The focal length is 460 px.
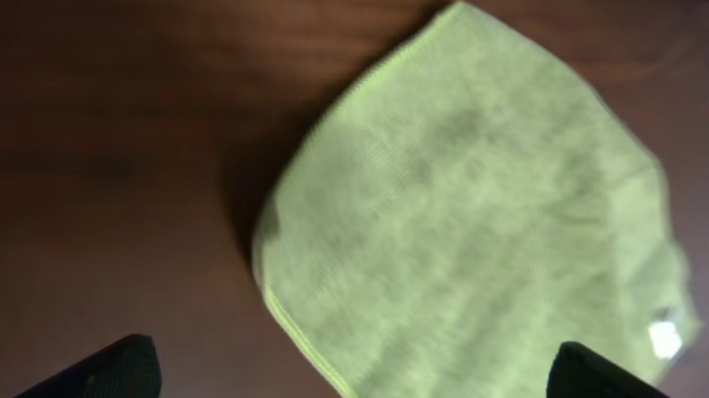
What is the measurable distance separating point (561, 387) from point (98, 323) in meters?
0.14

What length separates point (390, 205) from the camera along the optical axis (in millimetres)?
214

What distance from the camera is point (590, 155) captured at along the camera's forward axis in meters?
0.28

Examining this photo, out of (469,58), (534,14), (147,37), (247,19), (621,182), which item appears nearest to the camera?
(147,37)

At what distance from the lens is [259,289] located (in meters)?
0.18

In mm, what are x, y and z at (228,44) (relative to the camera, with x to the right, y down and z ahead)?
(-50, -61, 181)

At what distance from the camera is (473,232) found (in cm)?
24.1

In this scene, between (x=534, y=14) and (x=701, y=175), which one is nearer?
(x=534, y=14)

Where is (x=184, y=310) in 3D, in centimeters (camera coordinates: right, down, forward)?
(-6.0, 3.9, 16.2)

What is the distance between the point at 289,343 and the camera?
0.597 ft

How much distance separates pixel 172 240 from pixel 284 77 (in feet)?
0.26

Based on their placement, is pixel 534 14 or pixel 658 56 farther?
pixel 658 56

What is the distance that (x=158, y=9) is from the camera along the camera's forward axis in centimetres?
16.8

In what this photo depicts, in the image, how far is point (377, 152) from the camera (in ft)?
0.70

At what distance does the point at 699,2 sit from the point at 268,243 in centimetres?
48.9

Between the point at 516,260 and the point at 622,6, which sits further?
the point at 622,6

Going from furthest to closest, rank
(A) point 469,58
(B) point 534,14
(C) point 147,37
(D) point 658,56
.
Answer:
1. (D) point 658,56
2. (B) point 534,14
3. (A) point 469,58
4. (C) point 147,37

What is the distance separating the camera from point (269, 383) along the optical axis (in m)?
0.18

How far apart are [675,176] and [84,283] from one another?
0.42 m

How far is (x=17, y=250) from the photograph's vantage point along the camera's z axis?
0.14 m

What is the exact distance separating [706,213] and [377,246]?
35.4cm

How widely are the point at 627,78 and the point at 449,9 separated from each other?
193 mm

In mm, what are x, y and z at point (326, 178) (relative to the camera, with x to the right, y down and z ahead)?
(-12, -9, 197)
